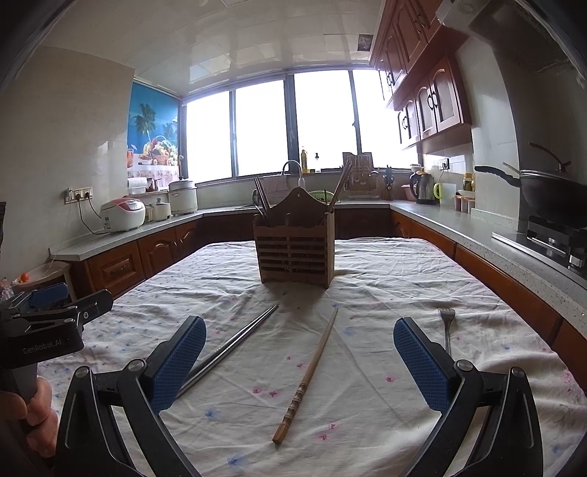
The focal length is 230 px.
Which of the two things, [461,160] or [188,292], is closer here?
[188,292]

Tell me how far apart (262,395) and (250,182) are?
85.15 inches

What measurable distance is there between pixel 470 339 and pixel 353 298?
0.205 m

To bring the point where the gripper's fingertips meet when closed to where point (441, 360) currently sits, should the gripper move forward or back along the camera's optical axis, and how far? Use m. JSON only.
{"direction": "back", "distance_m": 0.063}

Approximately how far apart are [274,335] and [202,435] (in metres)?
0.167

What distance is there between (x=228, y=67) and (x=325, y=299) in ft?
8.199

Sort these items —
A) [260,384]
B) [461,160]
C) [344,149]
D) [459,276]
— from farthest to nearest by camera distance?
1. [344,149]
2. [461,160]
3. [459,276]
4. [260,384]

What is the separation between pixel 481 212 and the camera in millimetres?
761

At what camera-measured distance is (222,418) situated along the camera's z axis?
15.6cm

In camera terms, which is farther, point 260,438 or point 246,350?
point 246,350

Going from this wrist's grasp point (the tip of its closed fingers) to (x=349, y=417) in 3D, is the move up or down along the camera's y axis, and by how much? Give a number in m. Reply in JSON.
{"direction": "down", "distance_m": 0.107}

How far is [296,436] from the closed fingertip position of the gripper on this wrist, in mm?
116

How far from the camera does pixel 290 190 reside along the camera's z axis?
6.765 feet

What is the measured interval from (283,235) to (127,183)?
179.0cm

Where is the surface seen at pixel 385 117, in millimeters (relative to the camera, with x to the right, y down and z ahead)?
(902, -1380, 1908)

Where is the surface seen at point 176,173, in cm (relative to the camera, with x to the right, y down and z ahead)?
(-141.3, -91.7, 224.3)

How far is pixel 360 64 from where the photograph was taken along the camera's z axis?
171.8 centimetres

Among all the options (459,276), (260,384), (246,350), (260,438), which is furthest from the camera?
(459,276)

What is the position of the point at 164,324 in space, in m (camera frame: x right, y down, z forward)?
(-0.217, 0.117, 0.307)

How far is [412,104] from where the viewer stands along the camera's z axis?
128.8 centimetres

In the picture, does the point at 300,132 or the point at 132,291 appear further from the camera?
the point at 300,132

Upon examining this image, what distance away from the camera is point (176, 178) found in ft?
7.387

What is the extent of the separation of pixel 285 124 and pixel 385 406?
2448 millimetres

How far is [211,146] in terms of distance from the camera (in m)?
2.273

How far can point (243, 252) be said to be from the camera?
0.670 metres

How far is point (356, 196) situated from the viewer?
6.012 ft

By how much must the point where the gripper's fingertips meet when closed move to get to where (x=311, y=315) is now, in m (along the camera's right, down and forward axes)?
(0.019, 0.058, 0.201)
